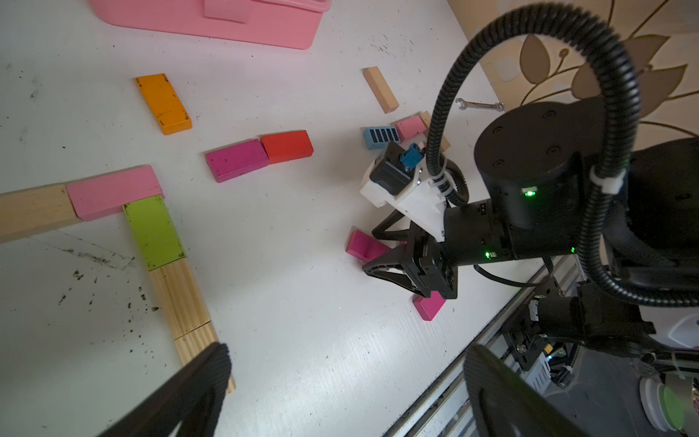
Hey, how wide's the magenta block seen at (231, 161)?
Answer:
32 millimeters
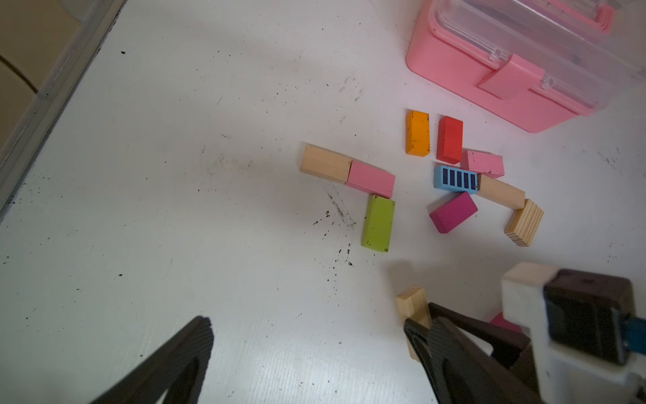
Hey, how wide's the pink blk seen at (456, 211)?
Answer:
30 millimeters
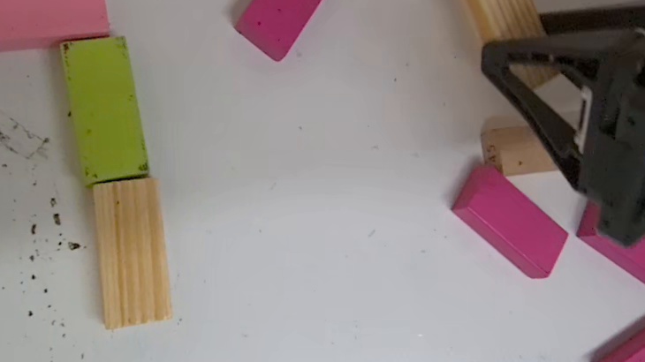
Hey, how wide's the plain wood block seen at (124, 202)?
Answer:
28 millimeters
